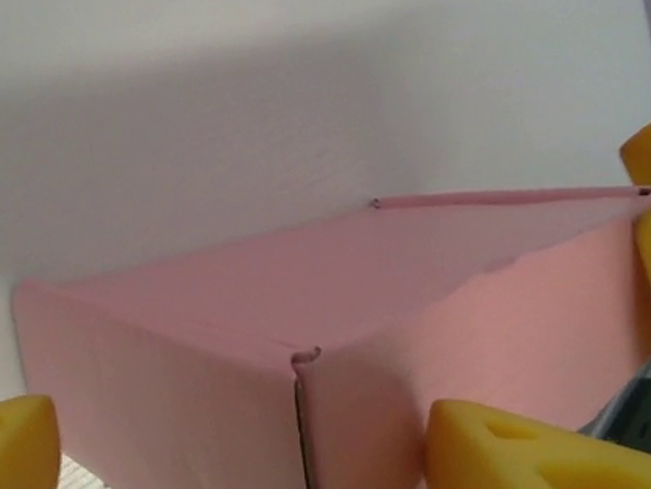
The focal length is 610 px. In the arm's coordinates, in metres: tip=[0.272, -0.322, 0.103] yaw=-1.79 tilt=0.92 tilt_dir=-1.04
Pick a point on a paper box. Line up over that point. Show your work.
Paper box: pixel (203, 344)
Spot straight below the gripper: (255, 428)
Gap right in the picture ≈ -0.005 m
Gap up in the picture ≈ 0.013 m
Picture right, in the arm's axes = (cos(yaw), sin(yaw)) = (cos(-1.79), sin(-1.79)) = (-0.217, -0.976)
Picture up, in the arm's axes = (-sin(yaw), cos(yaw)) = (0.976, -0.217)
Move = gap right × picture right + gap up × picture up = -0.005 × (-0.217, -0.976) + 0.013 × (0.976, -0.217) = (0.014, 0.002) m
New position = tip + move = (0.272, -0.322) + (0.014, 0.002) = (0.286, -0.320) m
Distance to move = √(0.014² + 0.002²) = 0.014 m
Lined up before moving (within 0.02 m)? 0.014 < 0.02, so yes
